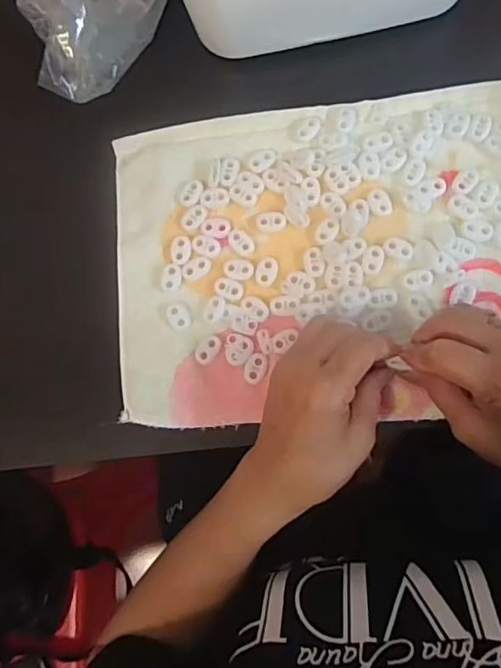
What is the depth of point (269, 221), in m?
0.388
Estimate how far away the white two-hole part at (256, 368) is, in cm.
37.3
